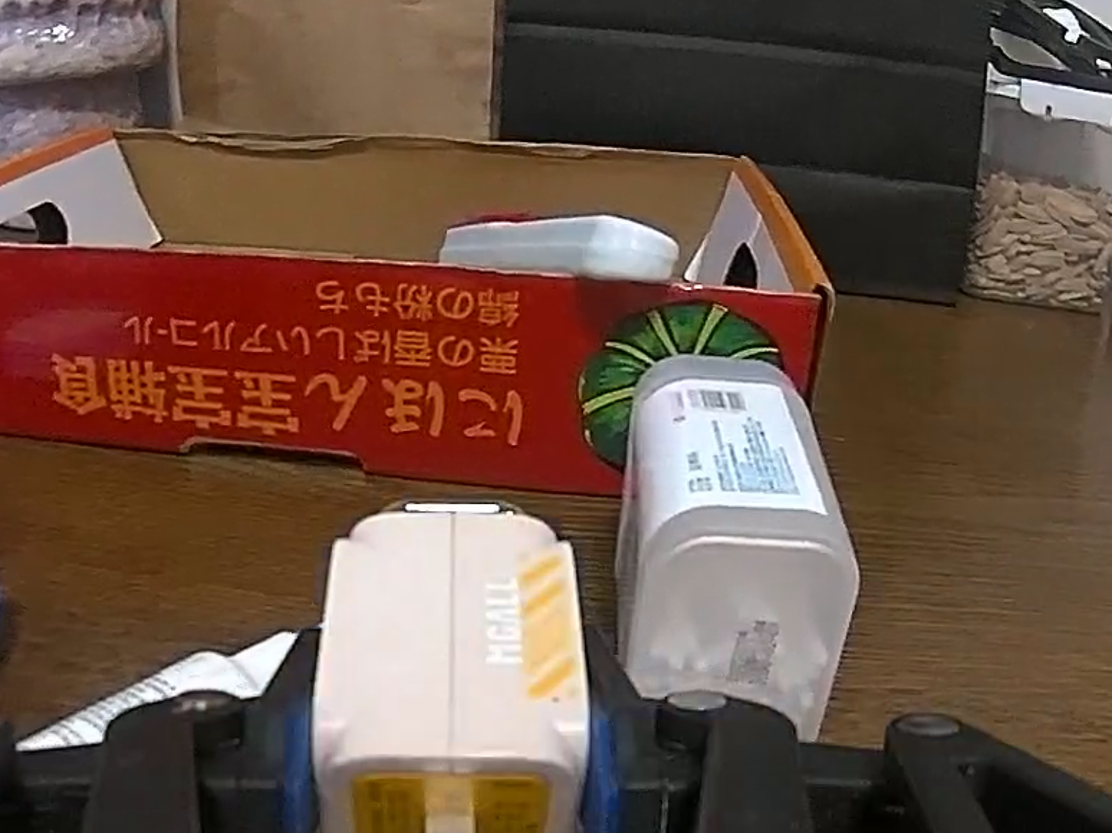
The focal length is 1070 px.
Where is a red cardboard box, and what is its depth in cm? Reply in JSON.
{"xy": [305, 371], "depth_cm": 31.6}
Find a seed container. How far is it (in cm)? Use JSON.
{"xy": [1052, 213], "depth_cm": 50.6}
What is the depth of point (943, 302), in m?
0.52
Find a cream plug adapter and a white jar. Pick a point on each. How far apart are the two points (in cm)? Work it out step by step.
Cream plug adapter: pixel (448, 658), depth ≈ 11.7 cm
White jar: pixel (736, 543), depth ≈ 18.3 cm
Gap across the image ≈ 5.1 cm
Depth gap = 18.3 − 11.7 = 6.6 cm
Straight-line distance = √(gap across the image² + depth gap²) = √(5.1² + 6.6²) = 8.3 cm
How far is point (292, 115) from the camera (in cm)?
59.6
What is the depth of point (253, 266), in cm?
30.3
